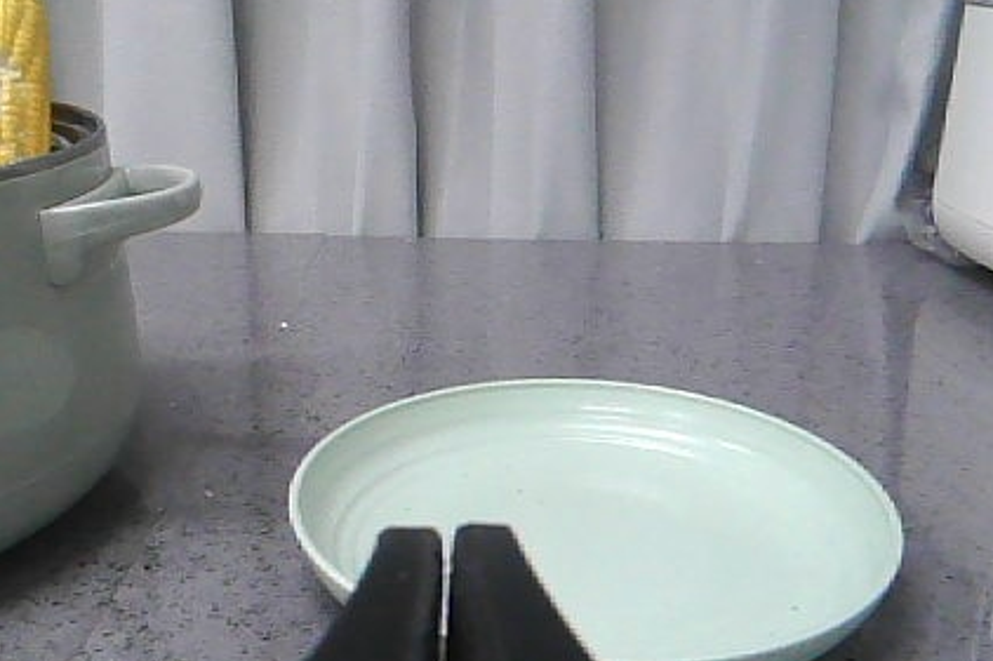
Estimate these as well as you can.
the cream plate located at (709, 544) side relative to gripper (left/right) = right
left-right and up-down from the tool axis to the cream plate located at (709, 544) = right: 0.091m / down: 0.141m
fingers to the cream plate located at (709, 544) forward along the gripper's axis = 0.242m
